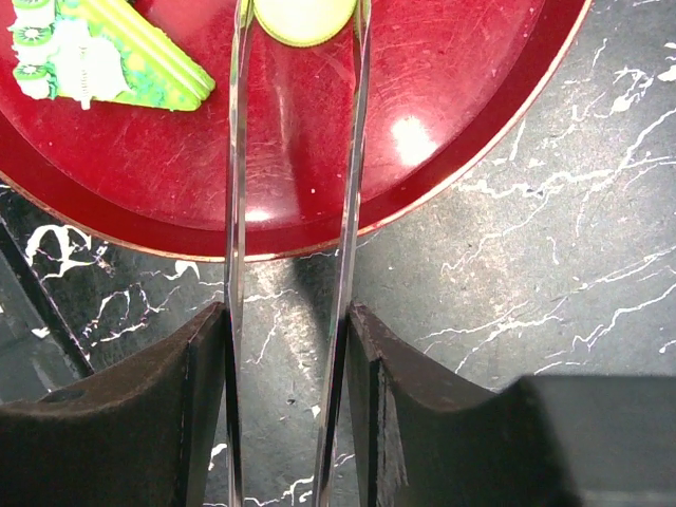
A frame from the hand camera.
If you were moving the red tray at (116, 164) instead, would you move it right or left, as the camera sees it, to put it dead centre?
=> right
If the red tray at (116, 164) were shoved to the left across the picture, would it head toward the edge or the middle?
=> the edge
